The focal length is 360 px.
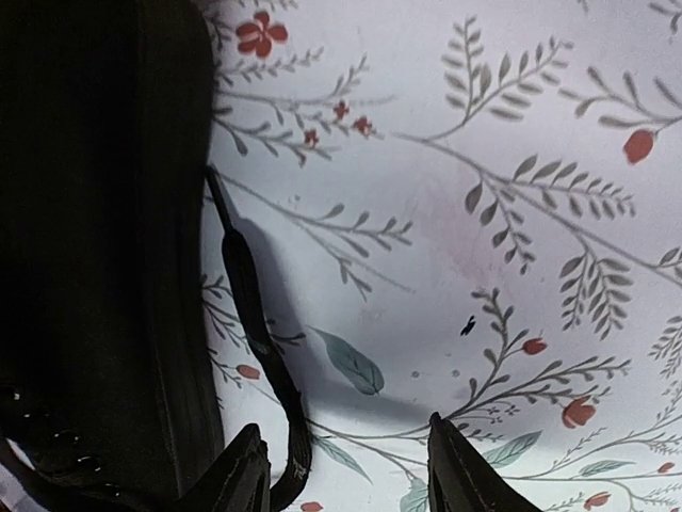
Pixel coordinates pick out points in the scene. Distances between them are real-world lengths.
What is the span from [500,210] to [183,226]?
8.2 cm

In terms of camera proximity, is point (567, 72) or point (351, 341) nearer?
point (567, 72)

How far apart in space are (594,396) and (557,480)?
4.0 centimetres

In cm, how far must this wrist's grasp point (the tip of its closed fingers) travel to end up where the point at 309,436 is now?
2.5

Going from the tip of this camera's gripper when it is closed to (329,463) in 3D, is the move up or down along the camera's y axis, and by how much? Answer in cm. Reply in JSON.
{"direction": "down", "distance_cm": 2.2}

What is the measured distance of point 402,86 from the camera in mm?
79

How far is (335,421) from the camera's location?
109 millimetres

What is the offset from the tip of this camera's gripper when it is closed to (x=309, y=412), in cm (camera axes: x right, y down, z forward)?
(-1.2, -0.1, 1.6)

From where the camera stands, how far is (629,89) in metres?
0.065

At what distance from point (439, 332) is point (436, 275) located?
16mm

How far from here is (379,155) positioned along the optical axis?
8.4cm

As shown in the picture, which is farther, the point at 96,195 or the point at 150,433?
the point at 150,433

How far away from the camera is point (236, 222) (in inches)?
3.85

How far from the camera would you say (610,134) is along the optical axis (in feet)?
0.227

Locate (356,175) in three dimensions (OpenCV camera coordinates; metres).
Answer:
(0.003, -0.019, 0.087)

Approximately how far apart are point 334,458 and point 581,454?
0.088 metres

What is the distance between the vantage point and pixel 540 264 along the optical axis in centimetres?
8.2

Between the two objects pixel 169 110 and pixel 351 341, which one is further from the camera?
pixel 351 341

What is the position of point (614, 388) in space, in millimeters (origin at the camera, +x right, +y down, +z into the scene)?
(84, 42, 85)

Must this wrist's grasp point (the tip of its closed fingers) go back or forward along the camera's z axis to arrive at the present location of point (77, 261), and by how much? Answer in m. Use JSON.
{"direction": "back", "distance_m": 0.028}

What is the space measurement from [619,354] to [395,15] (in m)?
0.111

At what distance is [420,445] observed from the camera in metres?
0.104

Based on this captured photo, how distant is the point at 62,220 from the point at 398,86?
81 millimetres

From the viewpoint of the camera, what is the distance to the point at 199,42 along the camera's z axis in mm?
80

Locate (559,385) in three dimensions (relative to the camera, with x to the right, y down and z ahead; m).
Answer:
(0.064, 0.039, 0.089)
